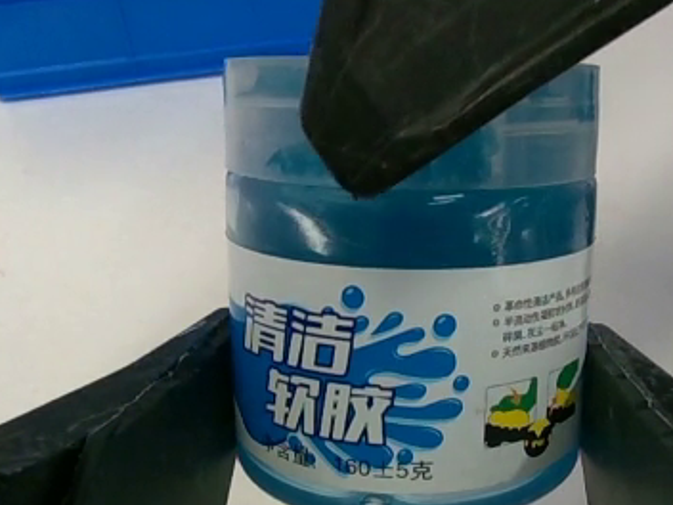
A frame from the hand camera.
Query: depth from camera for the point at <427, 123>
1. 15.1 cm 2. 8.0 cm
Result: 2
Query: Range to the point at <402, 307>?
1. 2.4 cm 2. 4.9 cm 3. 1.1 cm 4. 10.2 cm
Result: 4
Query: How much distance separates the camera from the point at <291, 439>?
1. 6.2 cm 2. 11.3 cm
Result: 2
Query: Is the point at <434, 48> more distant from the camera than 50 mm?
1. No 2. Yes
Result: 2
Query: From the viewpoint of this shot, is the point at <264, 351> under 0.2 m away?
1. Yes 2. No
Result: 1
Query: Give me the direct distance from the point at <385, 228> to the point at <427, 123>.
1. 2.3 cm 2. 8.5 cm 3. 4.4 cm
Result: 1
